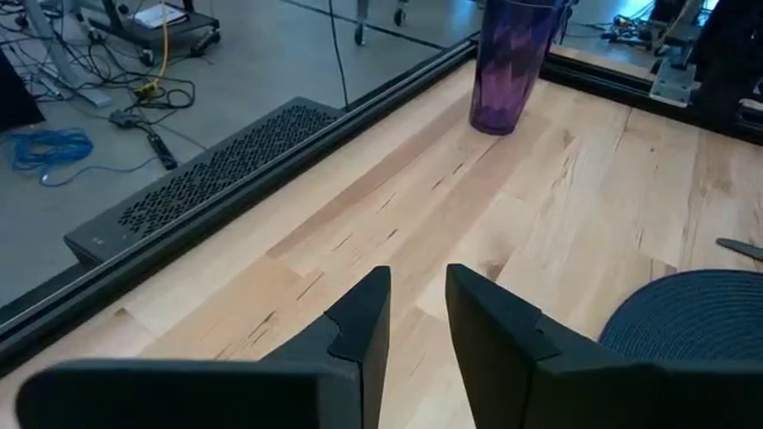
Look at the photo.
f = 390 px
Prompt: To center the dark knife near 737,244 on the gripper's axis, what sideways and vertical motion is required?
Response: Move 33.9 centimeters to the right and 9.8 centimeters down.

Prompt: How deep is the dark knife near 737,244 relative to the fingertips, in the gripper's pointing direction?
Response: 25.2 centimeters.

